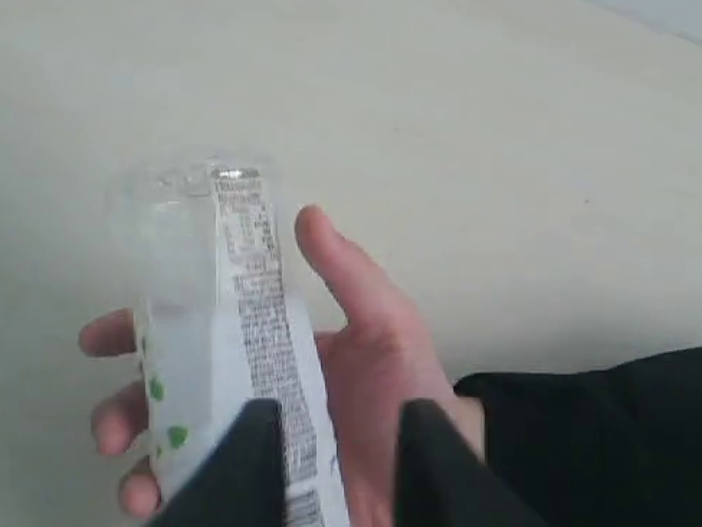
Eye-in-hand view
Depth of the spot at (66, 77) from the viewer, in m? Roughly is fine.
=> 0.39 metres.
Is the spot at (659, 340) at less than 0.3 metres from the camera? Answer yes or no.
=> No.
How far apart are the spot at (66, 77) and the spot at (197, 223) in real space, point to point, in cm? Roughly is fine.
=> 25 centimetres.
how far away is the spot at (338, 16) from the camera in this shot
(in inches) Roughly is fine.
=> 17 inches.
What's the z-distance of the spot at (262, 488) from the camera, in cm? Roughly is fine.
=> 9 centimetres.
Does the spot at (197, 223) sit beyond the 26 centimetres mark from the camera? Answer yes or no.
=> No.
